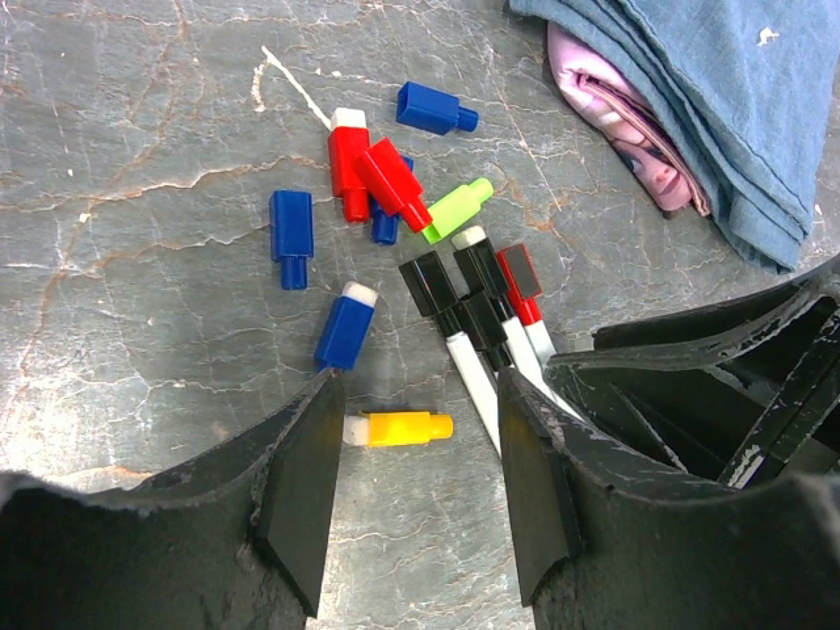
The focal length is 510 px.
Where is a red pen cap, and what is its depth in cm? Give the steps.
Location: (515, 261)
Opposite edges: (507, 248), (535, 322)
Size in pixels = √((535 − 507)² + (322 − 248)²) = 79 px
Physical size ≈ 3.4 cm
Depth = focal length × physical size ÷ size in pixels = 510 × 3.4 ÷ 79 = 21.9 cm
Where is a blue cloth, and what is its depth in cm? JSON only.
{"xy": [742, 105], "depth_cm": 24.7}
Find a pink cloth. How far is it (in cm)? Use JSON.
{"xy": [591, 84], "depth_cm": 23.8}
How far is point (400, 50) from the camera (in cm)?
21.1
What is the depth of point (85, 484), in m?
0.150
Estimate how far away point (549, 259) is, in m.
0.236
